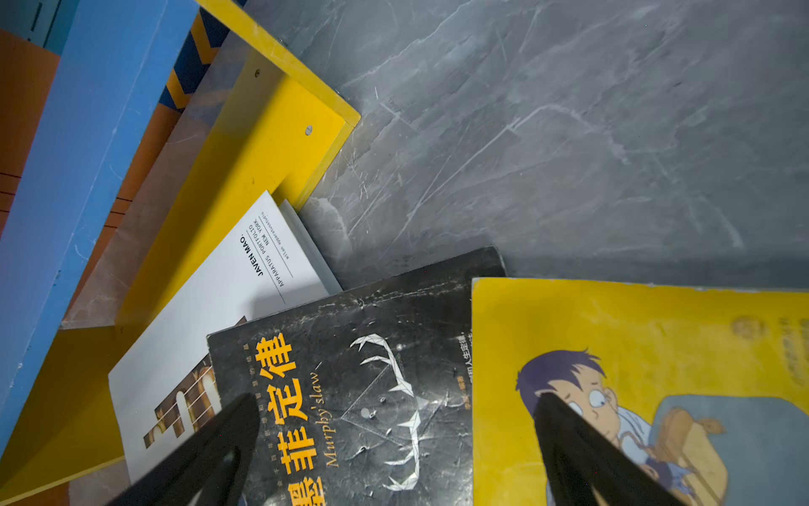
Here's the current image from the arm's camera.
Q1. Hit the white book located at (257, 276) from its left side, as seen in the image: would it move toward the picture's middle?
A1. yes

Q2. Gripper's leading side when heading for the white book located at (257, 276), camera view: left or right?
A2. left

